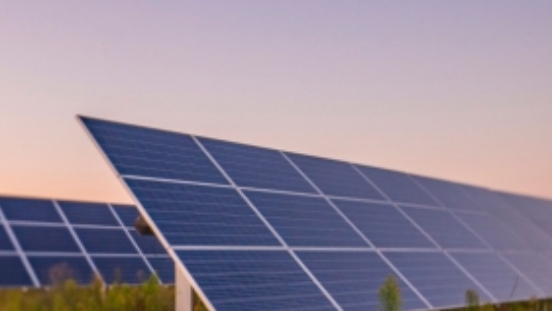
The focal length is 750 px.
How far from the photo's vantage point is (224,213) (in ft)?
28.0

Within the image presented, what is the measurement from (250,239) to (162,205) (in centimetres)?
119

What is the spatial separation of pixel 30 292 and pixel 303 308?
23.6 ft

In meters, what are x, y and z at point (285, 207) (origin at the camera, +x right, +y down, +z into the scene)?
(0.11, 0.70, 10.01)

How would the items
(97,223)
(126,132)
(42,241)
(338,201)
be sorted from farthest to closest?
(97,223) > (42,241) > (338,201) > (126,132)

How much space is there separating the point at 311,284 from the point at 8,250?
293 inches

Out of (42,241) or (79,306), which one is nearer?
(79,306)

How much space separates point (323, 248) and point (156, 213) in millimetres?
2690

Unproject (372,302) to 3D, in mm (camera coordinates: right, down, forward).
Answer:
(1022, 1600, 8321)

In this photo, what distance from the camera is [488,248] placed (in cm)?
1383

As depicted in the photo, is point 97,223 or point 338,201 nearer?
point 338,201

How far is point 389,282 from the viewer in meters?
7.79

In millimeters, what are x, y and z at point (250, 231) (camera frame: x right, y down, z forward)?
(-302, 864, 8515)

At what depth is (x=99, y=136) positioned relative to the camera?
807 cm

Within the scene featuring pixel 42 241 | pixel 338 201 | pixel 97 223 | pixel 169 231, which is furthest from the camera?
pixel 97 223

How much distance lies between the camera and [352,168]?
14304 mm

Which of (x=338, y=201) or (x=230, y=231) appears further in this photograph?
(x=338, y=201)

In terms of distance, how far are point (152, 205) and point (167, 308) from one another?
322 cm

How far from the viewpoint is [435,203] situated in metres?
15.3

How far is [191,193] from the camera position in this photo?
8.42m

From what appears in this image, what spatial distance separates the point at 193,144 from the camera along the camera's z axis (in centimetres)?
1010

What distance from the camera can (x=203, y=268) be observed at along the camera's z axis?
686cm

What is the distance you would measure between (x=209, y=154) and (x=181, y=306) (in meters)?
3.54
